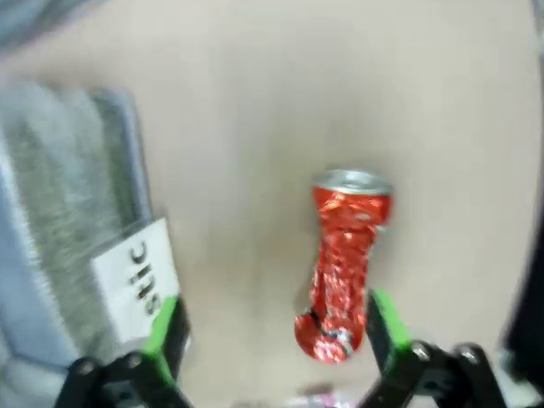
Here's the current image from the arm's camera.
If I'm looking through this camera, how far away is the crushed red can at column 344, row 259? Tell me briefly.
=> It's about 19 cm away.
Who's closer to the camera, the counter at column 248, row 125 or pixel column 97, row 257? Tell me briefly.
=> Pixel column 97, row 257, by the look of it.
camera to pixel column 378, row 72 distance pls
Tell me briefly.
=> 20 cm from the camera.
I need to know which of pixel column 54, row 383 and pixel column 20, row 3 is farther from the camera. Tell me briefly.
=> Pixel column 54, row 383 is further.
